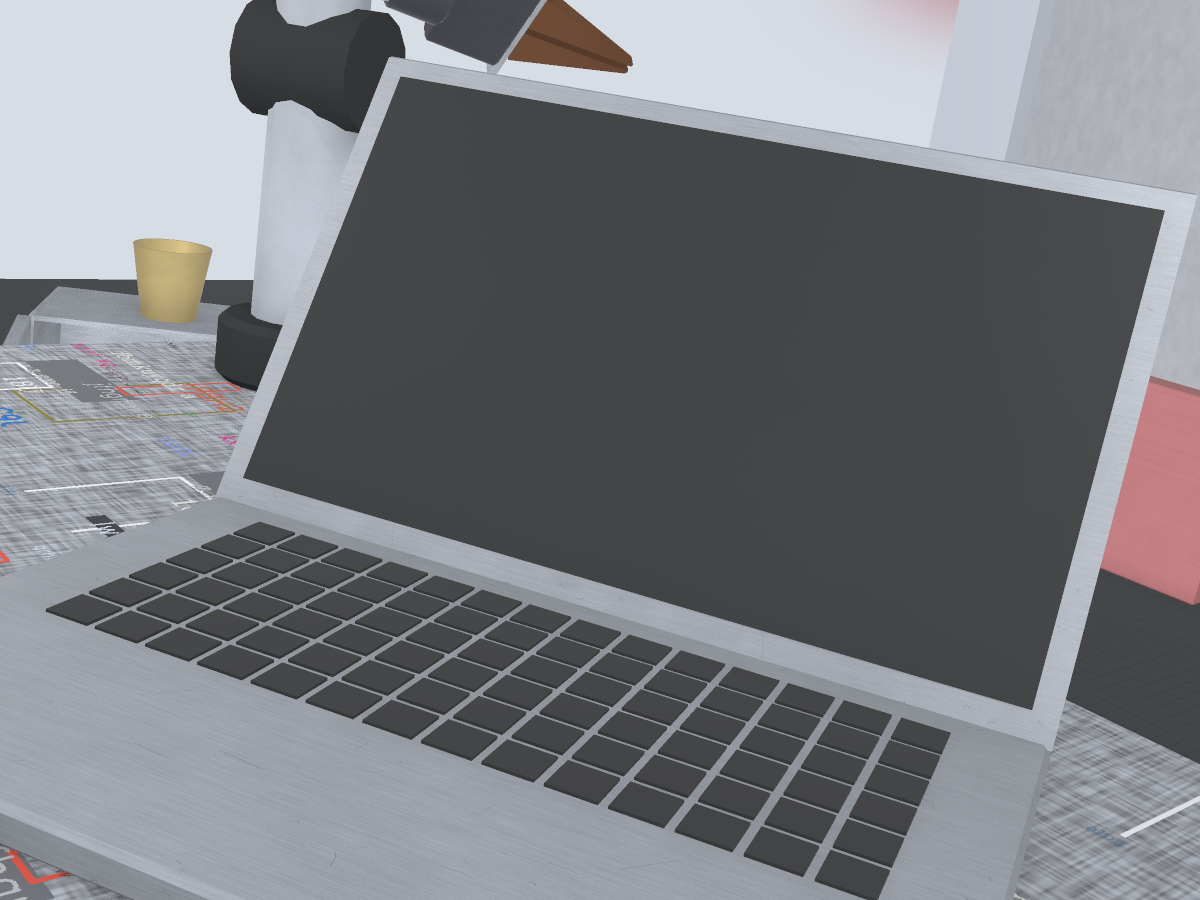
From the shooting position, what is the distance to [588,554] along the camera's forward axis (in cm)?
52.4

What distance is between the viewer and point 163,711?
0.400m

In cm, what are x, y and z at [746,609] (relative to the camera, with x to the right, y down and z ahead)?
(5.1, 5.5, 50.2)

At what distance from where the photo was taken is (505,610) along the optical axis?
1.647ft

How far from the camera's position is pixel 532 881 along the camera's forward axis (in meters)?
0.348

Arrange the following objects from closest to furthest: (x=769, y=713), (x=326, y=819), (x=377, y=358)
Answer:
(x=326, y=819), (x=769, y=713), (x=377, y=358)

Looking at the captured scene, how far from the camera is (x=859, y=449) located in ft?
1.668

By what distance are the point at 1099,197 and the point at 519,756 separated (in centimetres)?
28.6

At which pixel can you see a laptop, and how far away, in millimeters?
[615, 527], 524 millimeters

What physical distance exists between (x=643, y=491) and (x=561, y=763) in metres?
0.142

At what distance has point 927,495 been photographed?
49.7 centimetres

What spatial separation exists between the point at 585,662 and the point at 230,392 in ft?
1.181

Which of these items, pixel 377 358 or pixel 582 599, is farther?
pixel 377 358

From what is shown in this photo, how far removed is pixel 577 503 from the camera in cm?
53.0

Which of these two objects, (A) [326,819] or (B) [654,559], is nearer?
(A) [326,819]

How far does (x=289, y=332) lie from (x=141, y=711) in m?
0.222

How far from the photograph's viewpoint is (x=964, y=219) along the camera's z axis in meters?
0.523

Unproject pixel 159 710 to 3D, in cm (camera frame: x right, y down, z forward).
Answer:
(-12.1, 7.2, 40.0)
